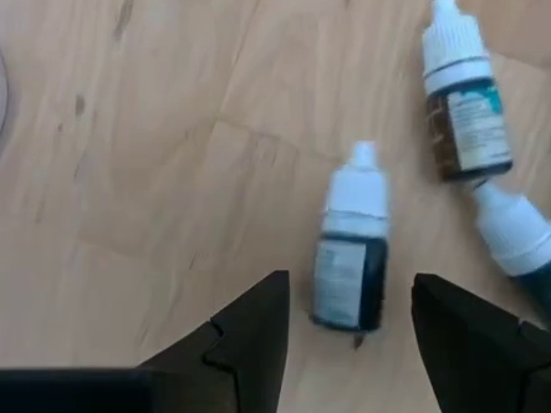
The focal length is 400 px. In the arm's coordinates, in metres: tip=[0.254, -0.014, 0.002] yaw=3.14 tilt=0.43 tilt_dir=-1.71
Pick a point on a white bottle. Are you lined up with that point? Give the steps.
White bottle: at (353, 241)
Going straight down, the gripper lands at: (349, 286)
Error right in the picture ≈ -0.001 m
Error up in the picture ≈ 0.012 m
Picture right, in the arm's axes = (cos(yaw), sin(yaw)) = (cos(3.14), sin(3.14)) = (-1.000, 0.002)
Picture up, in the arm's axes = (-sin(yaw), cos(yaw)) = (-0.002, -1.000)
Move = error right × picture right + error up × picture up = -0.001 × (-1.000, 0.002) + 0.012 × (-0.002, -1.000) = (0.001, -0.012) m
Target = tip + move = (0.254, -0.014) + (0.001, -0.012) = (0.255, -0.026) m
Length of the move = √(0.001² + (-0.012)²) = 0.012 m
Lined up (within 0.02 m)? 0.012 < 0.02, so yes
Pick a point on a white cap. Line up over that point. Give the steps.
White cap: at (525, 240)
Going straight down, the gripper lands at: (349, 286)
Error right in the picture ≈ 0.040 m
Error up in the picture ≈ 0.013 m
Picture right, in the arm's axes = (cos(yaw), sin(yaw)) = (cos(3.14), sin(3.14)) = (-1.000, 0.002)
Picture up, in the arm's axes = (-sin(yaw), cos(yaw)) = (-0.002, -1.000)
Move = error right × picture right + error up × picture up = 0.040 × (-1.000, 0.002) + 0.013 × (-0.002, -1.000) = (-0.040, -0.013) m
Target = tip + move = (0.254, -0.014) + (-0.040, -0.013) = (0.214, -0.027) m
Length of the move = √((-0.040)² + (-0.013)²) = 0.042 m
Lined up before the move (within 0.02 m)? 0.042 ≥ 0.02, so no
